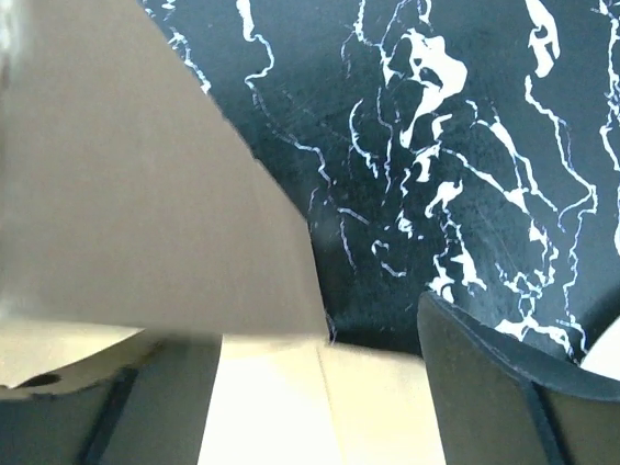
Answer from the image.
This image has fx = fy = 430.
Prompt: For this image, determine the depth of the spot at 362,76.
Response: Roughly 0.221 meters from the viewpoint.

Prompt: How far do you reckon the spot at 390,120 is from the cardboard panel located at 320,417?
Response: Estimated: 0.159 meters.

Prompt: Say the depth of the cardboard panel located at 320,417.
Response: The depth is 0.224 meters.

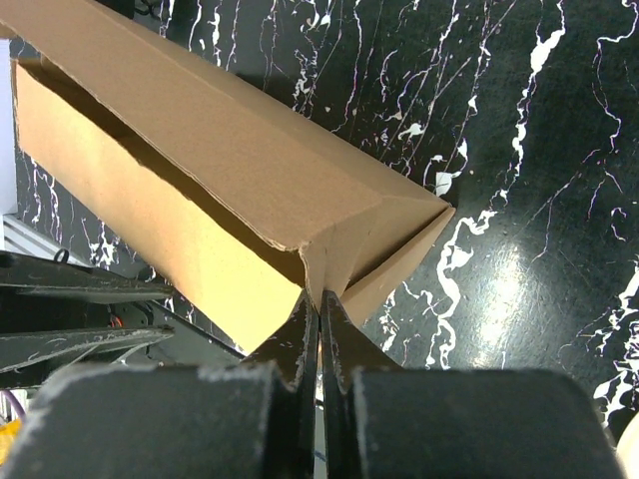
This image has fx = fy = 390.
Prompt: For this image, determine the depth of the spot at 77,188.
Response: Roughly 0.244 meters from the viewpoint.

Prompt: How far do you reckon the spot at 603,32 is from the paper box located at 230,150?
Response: Estimated: 0.254 meters.

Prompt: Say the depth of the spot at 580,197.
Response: The depth is 0.268 meters.

